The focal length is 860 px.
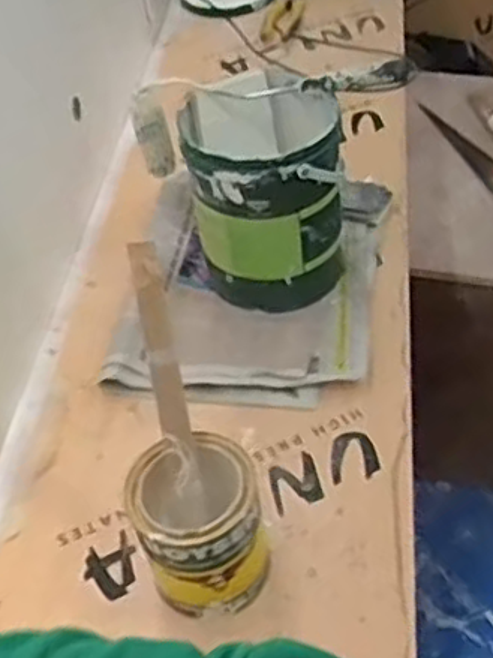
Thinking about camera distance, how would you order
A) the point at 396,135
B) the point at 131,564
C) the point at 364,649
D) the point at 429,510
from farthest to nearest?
the point at 429,510 → the point at 396,135 → the point at 131,564 → the point at 364,649

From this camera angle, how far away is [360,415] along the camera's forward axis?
35.57 inches

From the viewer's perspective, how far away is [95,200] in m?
1.17

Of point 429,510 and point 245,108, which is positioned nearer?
point 245,108

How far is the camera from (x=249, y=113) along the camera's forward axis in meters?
0.97

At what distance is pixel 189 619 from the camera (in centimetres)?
75.3

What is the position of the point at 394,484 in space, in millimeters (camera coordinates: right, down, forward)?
(146, 152, 835)

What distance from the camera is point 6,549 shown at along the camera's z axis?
0.83m

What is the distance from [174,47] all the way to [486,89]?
0.64 metres

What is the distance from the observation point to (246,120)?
0.97 m

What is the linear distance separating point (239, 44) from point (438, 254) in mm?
493

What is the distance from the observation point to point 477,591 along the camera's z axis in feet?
5.54

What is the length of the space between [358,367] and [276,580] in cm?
26.1

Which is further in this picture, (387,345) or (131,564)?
(387,345)

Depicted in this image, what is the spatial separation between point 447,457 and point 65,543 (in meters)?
1.09

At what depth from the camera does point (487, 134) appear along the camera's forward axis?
1676 millimetres

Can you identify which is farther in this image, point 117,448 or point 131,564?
point 117,448

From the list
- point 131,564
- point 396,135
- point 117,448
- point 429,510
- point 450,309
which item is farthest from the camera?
point 429,510

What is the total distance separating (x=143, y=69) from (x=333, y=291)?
64.5 cm

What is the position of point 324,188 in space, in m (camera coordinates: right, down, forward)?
(0.084, -0.149, 0.911)

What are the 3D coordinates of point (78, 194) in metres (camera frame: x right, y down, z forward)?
(-0.217, -0.175, 1.143)

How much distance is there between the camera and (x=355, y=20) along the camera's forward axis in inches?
59.56

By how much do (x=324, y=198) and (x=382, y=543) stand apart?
0.37 metres
